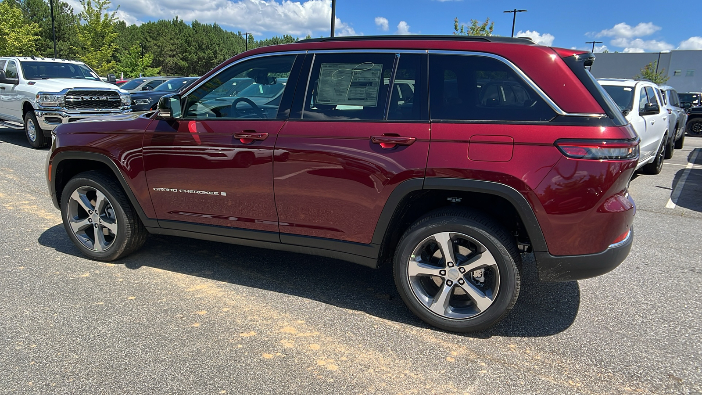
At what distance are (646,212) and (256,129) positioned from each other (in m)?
5.63

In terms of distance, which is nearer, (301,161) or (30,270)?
(301,161)

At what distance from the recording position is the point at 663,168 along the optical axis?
10211mm

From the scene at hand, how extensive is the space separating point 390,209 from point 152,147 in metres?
2.02

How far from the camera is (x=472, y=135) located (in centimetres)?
278

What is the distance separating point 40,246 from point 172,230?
5.43 ft

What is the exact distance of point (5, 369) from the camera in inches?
101

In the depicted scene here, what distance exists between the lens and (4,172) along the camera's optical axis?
786 cm

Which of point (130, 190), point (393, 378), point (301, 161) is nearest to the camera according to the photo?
point (393, 378)

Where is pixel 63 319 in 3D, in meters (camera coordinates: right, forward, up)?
(-1.94, 3.11, -0.82)

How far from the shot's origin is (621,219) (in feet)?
9.02

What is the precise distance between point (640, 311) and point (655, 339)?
408mm

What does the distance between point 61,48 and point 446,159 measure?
63736 millimetres

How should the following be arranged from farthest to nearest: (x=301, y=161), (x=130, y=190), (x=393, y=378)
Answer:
(x=130, y=190), (x=301, y=161), (x=393, y=378)

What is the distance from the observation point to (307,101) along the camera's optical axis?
329 cm

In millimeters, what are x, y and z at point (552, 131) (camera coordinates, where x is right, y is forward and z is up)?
(1155, 2639, 376)

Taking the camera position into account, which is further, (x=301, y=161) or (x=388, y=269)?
(x=388, y=269)

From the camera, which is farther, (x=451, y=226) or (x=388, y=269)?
(x=388, y=269)

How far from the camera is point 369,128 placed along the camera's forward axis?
9.91 feet

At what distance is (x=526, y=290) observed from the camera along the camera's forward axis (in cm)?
366

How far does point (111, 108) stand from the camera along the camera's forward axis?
1072 cm

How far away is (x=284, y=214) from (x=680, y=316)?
116 inches

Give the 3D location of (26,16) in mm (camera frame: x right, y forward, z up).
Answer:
(-38464, 54594, 21508)
